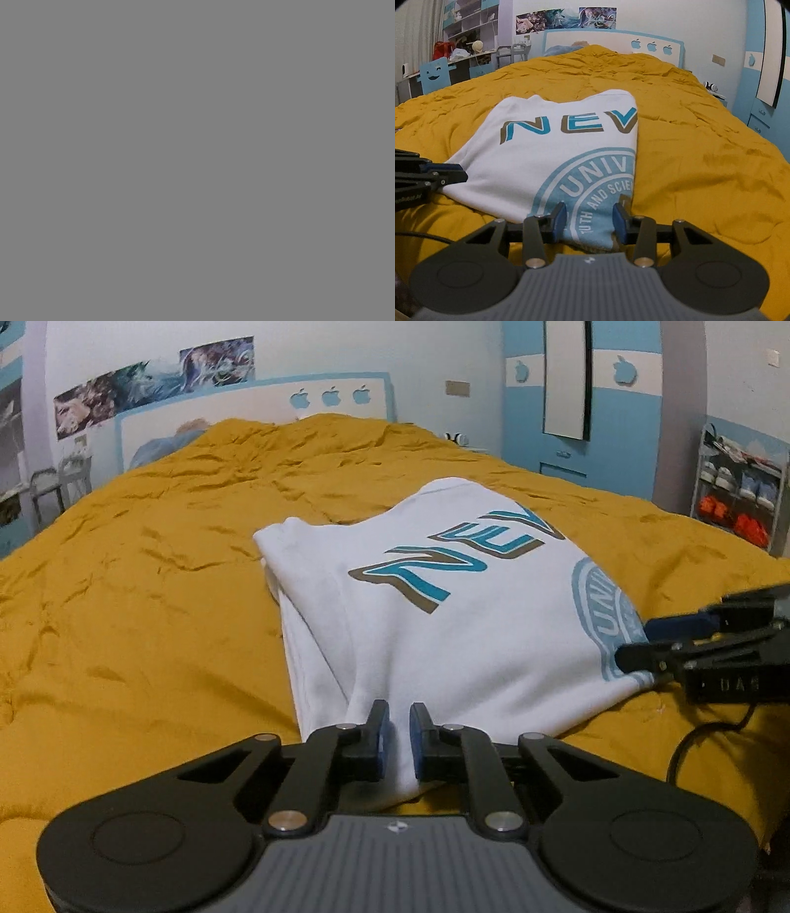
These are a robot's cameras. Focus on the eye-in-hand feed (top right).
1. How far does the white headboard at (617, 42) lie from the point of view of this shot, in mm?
The white headboard at (617, 42) appears at a camera distance of 1603 millimetres.
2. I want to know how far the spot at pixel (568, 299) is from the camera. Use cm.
Measured from the camera, the spot at pixel (568, 299) is 4.1 centimetres away.
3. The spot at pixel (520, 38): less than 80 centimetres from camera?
no
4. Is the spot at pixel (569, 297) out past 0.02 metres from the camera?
yes
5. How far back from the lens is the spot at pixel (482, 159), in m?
The z-distance from the camera to the spot at pixel (482, 159) is 0.168 metres.
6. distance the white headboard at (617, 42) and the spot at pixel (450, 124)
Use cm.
The direct distance between the white headboard at (617, 42) and the spot at pixel (450, 124) works out to 189.4 centimetres.
